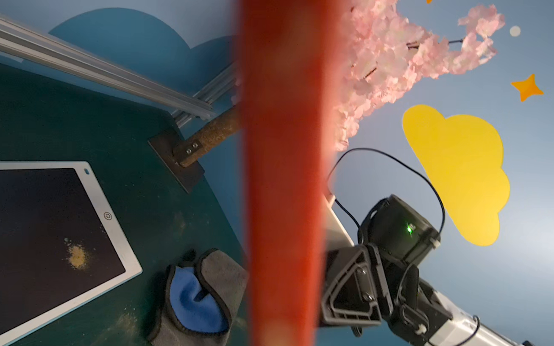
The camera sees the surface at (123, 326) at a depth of three hundred sixty-three millimetres.
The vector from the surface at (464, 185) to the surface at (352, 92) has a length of four hundred one millimetres.
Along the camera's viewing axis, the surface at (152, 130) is six hundred twenty-five millimetres out.
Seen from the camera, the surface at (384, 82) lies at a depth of three hundred eighty-eight millimetres.
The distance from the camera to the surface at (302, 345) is sixty-seven millimetres.
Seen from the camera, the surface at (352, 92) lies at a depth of four hundred twenty-four millimetres.
